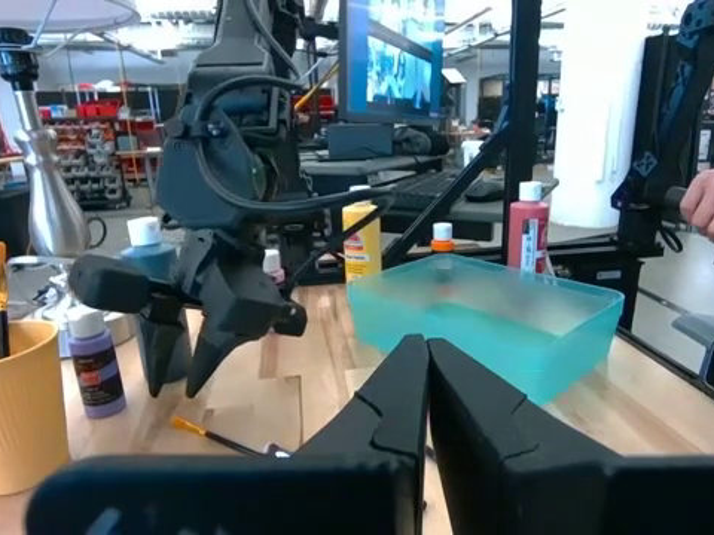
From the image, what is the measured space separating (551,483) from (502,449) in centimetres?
1.4

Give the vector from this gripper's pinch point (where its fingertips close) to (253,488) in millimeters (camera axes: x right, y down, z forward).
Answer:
(-23, -4, -73)

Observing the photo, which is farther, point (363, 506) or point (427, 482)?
point (427, 482)

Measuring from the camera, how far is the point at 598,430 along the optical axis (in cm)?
35.8

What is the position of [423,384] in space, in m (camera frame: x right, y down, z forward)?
(0.011, 0.019, 0.079)

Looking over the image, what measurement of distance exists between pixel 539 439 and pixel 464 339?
1.174ft

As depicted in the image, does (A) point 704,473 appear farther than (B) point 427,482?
No

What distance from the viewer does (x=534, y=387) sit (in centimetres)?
36.8

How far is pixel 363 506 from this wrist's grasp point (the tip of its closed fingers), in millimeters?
75

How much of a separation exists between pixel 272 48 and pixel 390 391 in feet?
1.06

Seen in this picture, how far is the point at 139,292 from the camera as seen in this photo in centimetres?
35.3

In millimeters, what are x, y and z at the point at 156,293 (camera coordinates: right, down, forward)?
(-148, 19, 366)

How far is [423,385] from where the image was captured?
0.08 metres

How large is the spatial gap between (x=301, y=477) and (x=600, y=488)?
0.075ft

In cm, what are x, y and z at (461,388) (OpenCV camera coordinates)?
(1.7, 2.0, 7.8)

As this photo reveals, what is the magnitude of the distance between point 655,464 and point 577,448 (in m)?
0.03

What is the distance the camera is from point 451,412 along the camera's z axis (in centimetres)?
7.9

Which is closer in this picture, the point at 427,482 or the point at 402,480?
the point at 402,480

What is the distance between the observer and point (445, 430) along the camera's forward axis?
0.08 meters

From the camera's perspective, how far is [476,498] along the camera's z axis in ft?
0.22

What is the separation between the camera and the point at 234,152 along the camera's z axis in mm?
292

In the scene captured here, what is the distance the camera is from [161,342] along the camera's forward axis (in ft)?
1.26

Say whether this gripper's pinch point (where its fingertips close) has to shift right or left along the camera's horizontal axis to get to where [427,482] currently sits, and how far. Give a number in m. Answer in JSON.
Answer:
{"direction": "right", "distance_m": 0.027}
